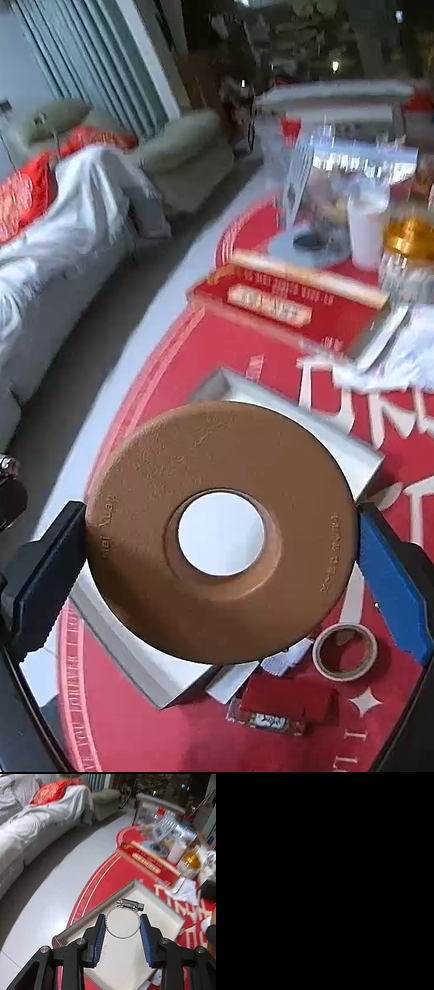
Camera distance of the tray seen at (167, 908)? Answer in a sentence. It's roughly 32.7 centimeters from the lens.
Camera distance of the spot at (191, 799)? Answer in a sentence. It's roughly 245.7 centimeters from the lens.
Camera distance of the spot at (70, 900)? Answer in a sentence. It's roughly 83.5 centimeters from the lens.
Camera distance of the spot at (159, 946)? Answer in a sentence. It's roughly 6.9 centimeters from the lens.
